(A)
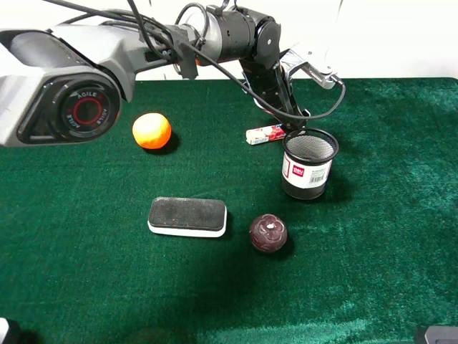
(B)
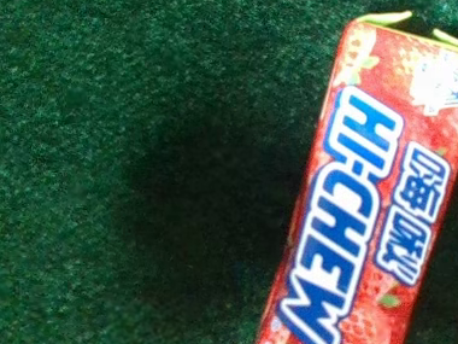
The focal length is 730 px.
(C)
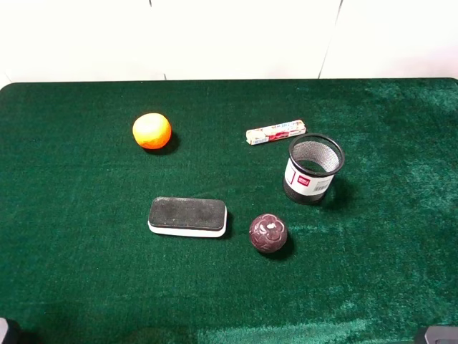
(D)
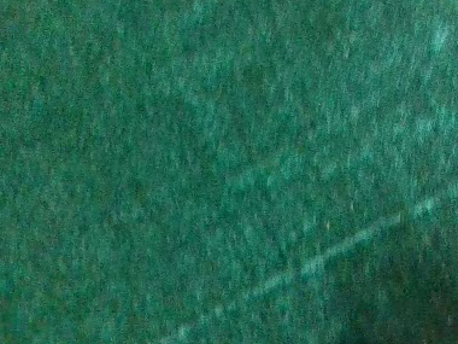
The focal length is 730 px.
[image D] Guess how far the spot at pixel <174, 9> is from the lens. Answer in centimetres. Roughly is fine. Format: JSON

{"estimate_cm": 31}

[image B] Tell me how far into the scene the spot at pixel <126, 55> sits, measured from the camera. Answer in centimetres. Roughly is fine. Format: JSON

{"estimate_cm": 15}

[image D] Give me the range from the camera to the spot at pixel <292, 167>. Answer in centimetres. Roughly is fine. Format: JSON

{"estimate_cm": 31}

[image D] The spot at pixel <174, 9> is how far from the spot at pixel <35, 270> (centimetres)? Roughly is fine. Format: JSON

{"estimate_cm": 13}

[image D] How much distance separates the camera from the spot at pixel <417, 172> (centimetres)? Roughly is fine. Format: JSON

{"estimate_cm": 31}

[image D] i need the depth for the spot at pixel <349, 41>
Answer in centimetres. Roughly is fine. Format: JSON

{"estimate_cm": 31}

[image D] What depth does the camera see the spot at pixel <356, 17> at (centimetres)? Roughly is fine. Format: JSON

{"estimate_cm": 31}

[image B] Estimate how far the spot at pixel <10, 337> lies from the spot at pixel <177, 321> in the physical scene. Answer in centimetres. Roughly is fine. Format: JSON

{"estimate_cm": 3}

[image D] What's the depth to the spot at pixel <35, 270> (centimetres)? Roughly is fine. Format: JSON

{"estimate_cm": 32}

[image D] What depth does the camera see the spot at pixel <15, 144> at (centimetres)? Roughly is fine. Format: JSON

{"estimate_cm": 32}

